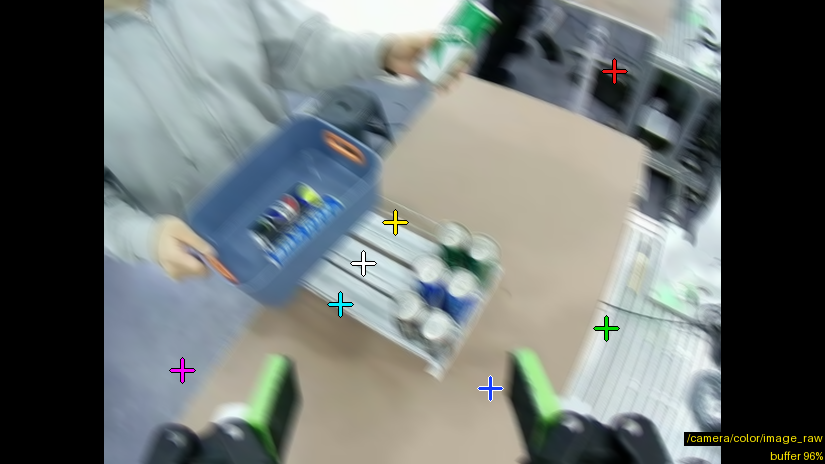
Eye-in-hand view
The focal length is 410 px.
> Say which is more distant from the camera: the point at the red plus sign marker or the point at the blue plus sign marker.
the point at the red plus sign marker
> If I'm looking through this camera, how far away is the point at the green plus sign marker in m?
0.843m
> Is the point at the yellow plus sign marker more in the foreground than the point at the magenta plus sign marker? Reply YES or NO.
YES
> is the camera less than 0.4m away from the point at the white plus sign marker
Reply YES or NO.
NO
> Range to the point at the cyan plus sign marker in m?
0.761m
